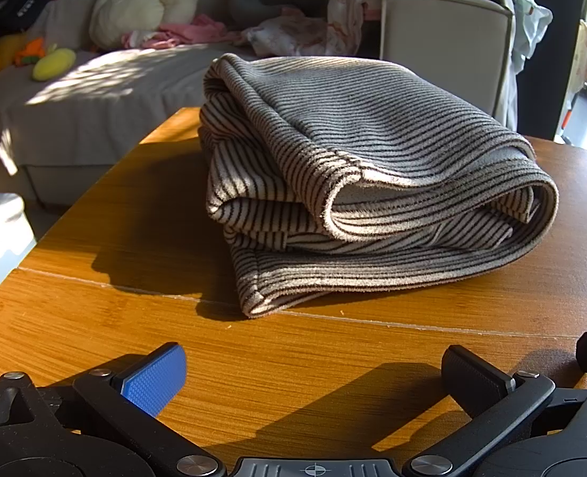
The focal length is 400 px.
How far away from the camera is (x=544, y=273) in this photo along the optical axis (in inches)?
7.73

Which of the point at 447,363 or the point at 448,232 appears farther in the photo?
the point at 448,232

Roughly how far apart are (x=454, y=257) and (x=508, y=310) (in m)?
0.039

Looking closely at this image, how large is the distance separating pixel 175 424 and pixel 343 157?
4.79 inches

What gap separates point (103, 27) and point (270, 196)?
4.959ft

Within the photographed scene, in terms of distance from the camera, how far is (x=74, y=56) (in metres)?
1.161

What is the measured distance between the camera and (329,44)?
2.537 feet

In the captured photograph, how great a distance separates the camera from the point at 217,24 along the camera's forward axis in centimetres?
116.1

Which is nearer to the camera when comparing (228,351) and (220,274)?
(228,351)

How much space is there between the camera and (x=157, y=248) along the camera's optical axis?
8.72 inches

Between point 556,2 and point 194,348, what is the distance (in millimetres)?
1352

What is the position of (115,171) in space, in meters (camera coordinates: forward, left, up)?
(0.304, 0.148, 0.056)

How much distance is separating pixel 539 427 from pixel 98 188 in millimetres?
308

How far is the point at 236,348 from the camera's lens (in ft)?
0.543

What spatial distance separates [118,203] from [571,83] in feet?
5.669

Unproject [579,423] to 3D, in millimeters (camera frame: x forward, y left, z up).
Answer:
(60, -59, -38)

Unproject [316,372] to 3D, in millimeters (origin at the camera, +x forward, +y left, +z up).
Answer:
(155, -9, -54)

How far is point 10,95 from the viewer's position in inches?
39.81

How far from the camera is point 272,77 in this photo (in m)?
0.234

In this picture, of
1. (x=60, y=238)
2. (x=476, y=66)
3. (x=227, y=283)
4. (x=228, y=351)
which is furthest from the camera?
(x=476, y=66)

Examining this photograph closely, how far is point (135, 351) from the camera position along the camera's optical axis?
16.3 centimetres

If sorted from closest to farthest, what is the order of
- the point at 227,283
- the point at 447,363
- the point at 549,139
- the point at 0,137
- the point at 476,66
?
the point at 447,363 → the point at 227,283 → the point at 476,66 → the point at 0,137 → the point at 549,139

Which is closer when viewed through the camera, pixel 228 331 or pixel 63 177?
pixel 228 331
